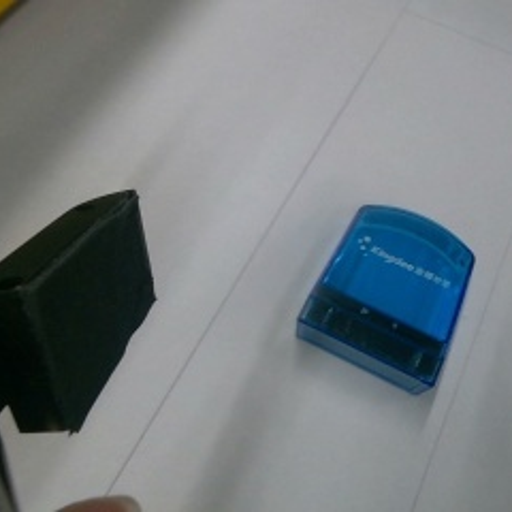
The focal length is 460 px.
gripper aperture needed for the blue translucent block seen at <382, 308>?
4.7 cm, roughly.
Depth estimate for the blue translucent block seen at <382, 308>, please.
I'd estimate 15.8 cm.
